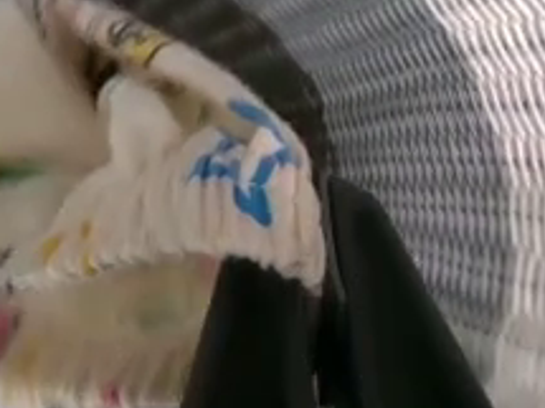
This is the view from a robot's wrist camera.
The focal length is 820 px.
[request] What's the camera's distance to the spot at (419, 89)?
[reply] 50.6 centimetres
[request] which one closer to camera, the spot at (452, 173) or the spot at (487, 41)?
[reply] The spot at (487, 41)
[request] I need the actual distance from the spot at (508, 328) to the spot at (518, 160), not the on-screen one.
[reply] 10.3 centimetres
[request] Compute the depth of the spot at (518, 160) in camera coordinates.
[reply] 47.5 centimetres
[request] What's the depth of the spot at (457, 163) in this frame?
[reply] 51.0 centimetres
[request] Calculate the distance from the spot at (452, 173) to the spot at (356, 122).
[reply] 8.7 centimetres
